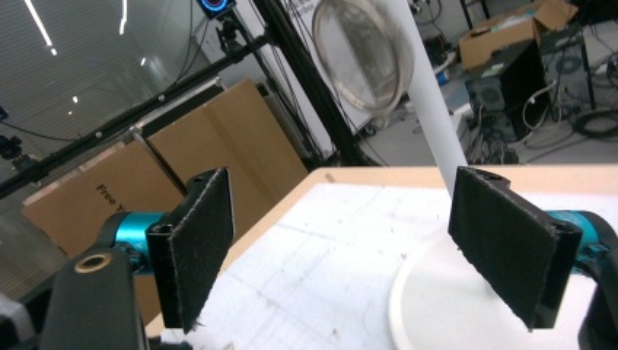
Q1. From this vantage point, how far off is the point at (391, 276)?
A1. approx. 36.4 centimetres

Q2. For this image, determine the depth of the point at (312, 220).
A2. approx. 56.6 centimetres

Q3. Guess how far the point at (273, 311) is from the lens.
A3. approx. 42.0 centimetres

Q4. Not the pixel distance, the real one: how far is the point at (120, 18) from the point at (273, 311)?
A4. approx. 291.1 centimetres

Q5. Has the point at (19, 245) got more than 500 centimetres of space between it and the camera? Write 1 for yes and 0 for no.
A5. 0

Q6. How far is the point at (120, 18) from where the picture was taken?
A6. approx. 250.1 centimetres

